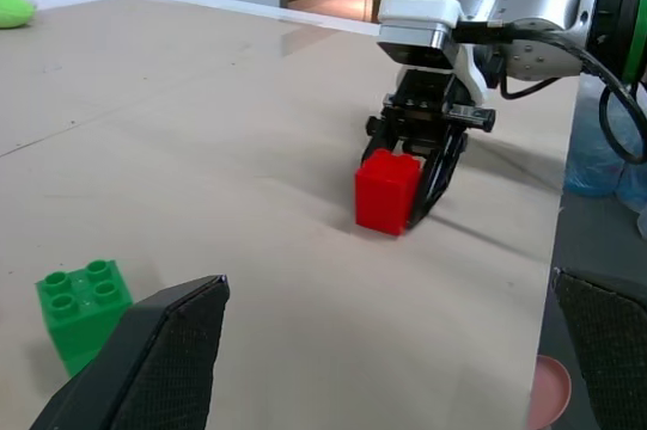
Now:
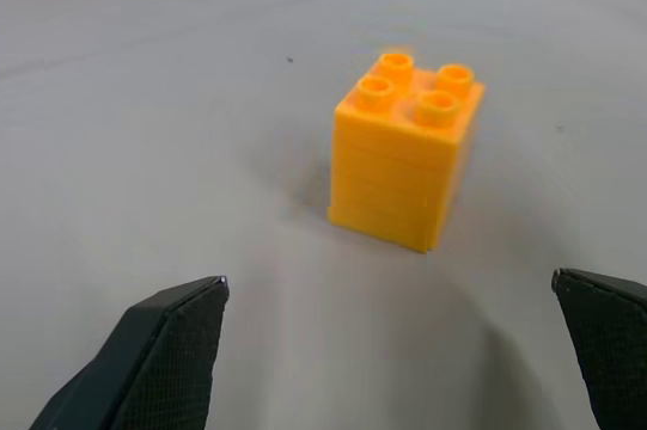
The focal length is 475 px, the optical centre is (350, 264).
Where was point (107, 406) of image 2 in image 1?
on the gripper
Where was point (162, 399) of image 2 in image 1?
on the gripper
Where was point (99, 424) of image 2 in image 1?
on the gripper
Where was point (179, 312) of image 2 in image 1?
on the gripper
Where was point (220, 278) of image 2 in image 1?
on the gripper
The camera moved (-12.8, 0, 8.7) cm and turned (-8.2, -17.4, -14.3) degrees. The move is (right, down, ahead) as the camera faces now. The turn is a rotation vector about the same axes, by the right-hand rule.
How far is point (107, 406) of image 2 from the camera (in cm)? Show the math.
Match in image 1: it moves with the camera, so can't triangulate
Estimated depth ≈ 5.7 cm
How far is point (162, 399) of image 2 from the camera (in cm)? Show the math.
Match in image 1: it moves with the camera, so can't triangulate
Estimated depth ≈ 6.7 cm
